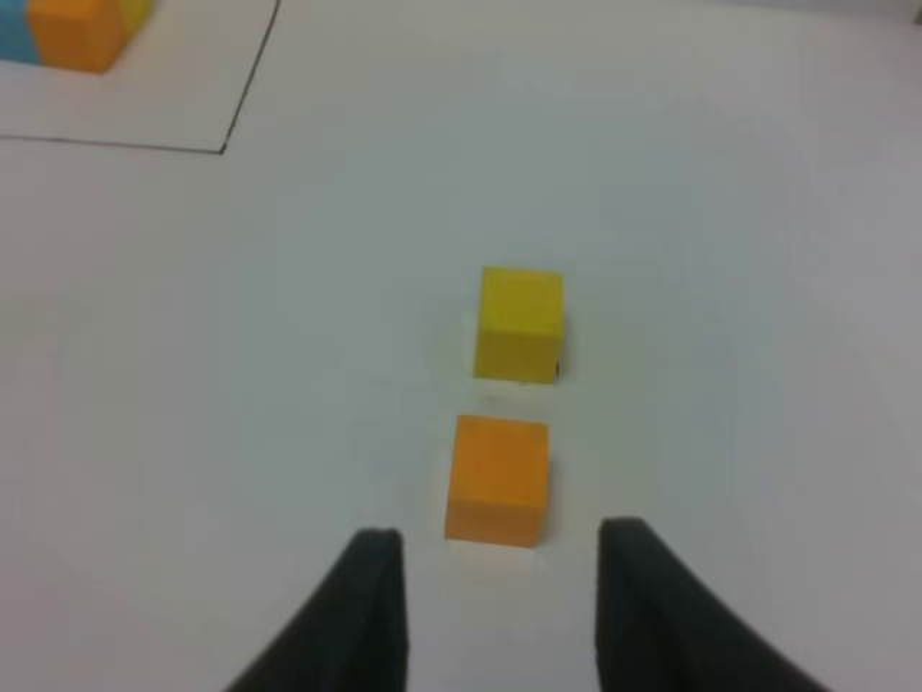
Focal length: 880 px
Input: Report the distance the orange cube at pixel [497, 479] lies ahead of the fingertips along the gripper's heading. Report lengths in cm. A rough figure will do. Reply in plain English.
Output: 20 cm more.
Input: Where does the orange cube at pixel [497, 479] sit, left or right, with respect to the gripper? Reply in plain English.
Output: The answer is right.
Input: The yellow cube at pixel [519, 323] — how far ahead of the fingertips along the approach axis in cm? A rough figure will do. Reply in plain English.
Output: The yellow cube at pixel [519, 323]: 28 cm.
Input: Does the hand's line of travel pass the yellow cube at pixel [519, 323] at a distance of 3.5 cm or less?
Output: No.
